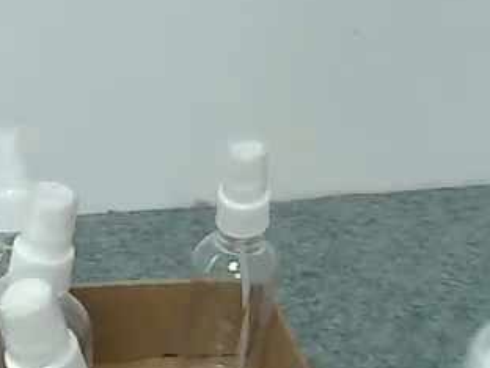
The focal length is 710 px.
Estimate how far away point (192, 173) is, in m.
0.532
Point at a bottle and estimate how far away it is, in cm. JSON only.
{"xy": [236, 266], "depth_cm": 32.3}
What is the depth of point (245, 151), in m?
0.281
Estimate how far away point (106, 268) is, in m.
0.471
